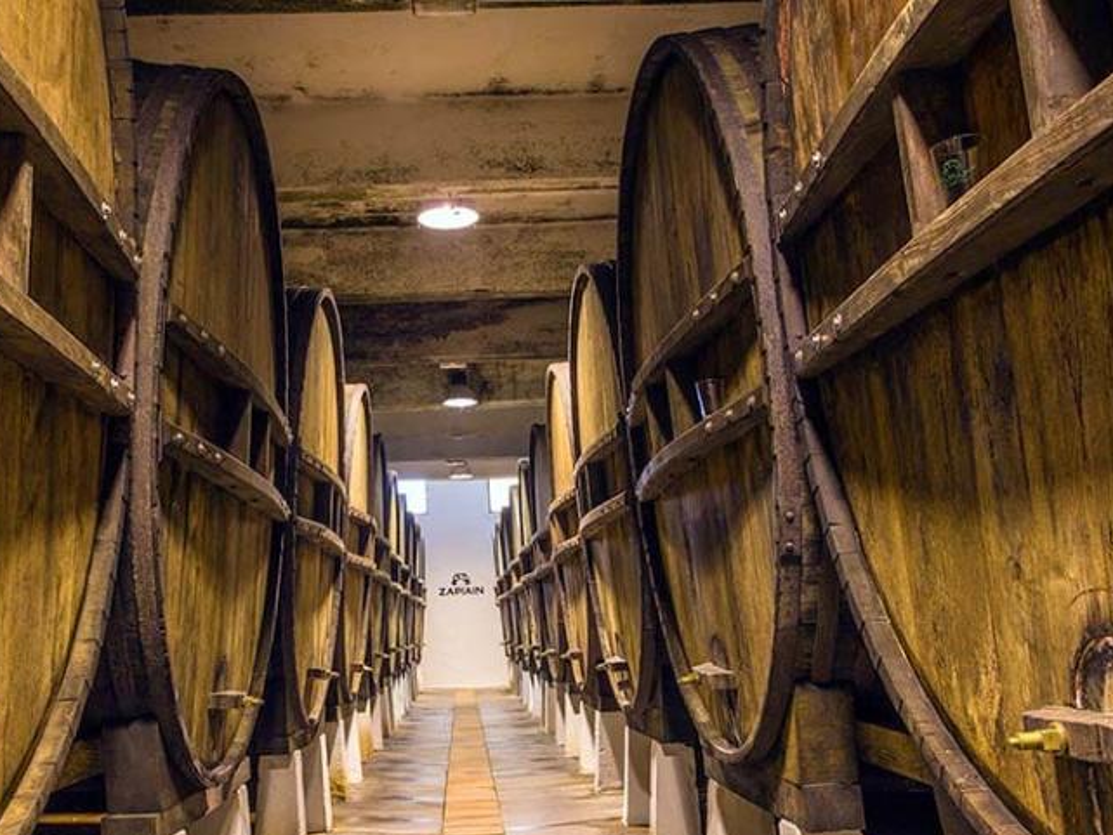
### For the point at (816, 749) and the point at (912, 679), how much farther from the camera is the first?
2.4 feet

### how much behind the point at (1014, 778) is the large wooden barrel at (200, 457)
4.6 feet

### Estimate how far from the lens the point at (931, 681) is.
9.5 feet

